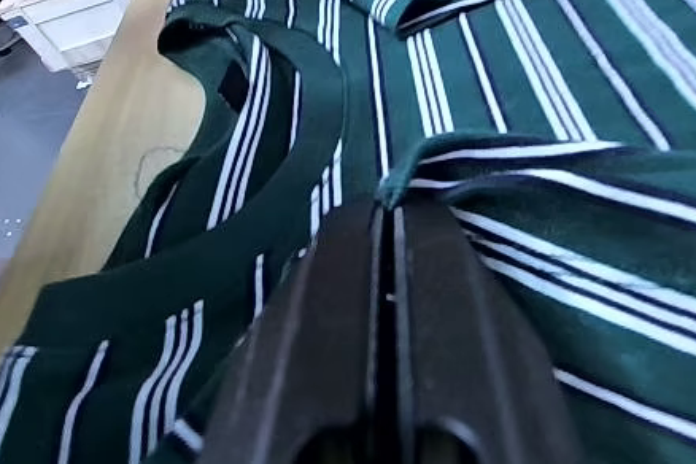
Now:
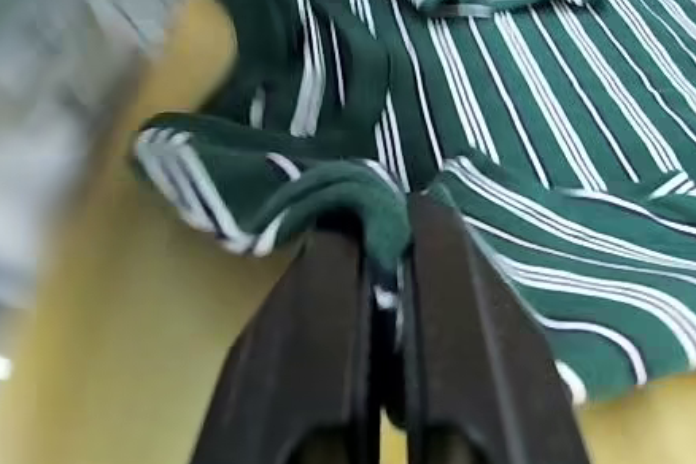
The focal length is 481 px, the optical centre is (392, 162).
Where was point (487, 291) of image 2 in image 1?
on the gripper
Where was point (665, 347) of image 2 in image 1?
out of view
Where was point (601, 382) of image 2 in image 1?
out of view
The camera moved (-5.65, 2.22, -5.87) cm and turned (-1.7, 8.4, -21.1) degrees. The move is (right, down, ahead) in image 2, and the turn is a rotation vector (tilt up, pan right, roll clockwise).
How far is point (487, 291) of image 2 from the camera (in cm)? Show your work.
Same point in image 1: it moves with the camera, so can't triangulate
Depth by eye ≈ 6.5 cm
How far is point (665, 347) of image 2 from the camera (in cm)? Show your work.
Same point in image 1: out of view, so can't triangulate
Depth by eye ≈ 13.7 cm
